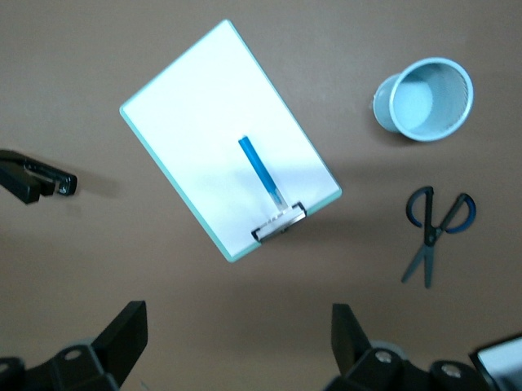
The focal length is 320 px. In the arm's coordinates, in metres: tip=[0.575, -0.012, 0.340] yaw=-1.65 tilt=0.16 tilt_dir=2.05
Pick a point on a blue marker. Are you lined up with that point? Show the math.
Blue marker: at (269, 183)
Where the gripper would land: (282, 192)
Gap right in the picture ≈ -0.019 m
Gap up in the picture ≈ 0.016 m
Picture right, in the arm's axes = (cos(yaw), sin(yaw)) = (cos(-1.65), sin(-1.65)) = (-0.079, -0.997)
Picture up, in the arm's axes = (-sin(yaw), cos(yaw)) = (0.997, -0.079)
Move = gap right × picture right + gap up × picture up = -0.019 × (-0.079, -0.997) + 0.016 × (0.997, -0.079) = (0.017, 0.018) m
Goal = tip + move = (0.575, -0.012) + (0.017, 0.018) = (0.592, 0.006) m
Length of the move = √(0.017² + 0.018²) = 0.025 m
Lined up (within 0.02 m)? 0.025 ≥ 0.02, so no
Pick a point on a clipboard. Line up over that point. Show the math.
Clipboard: at (213, 98)
Where the gripper would land: (282, 192)
Gap right in the picture ≈ -0.106 m
Gap up in the picture ≈ 0.144 m
Picture right, in the arm's axes = (cos(yaw), sin(yaw)) = (cos(-1.65), sin(-1.65)) = (-0.079, -0.997)
Picture up, in the arm's axes = (-sin(yaw), cos(yaw)) = (0.997, -0.079)
Move = gap right × picture right + gap up × picture up = -0.106 × (-0.079, -0.997) + 0.144 × (0.997, -0.079) = (0.152, 0.094) m
Goal = tip + move = (0.575, -0.012) + (0.152, 0.094) = (0.727, 0.082) m
Length of the move = √(0.152² + 0.094²) = 0.179 m
Lined up already (within 0.02 m)? 0.179 ≥ 0.02, so no
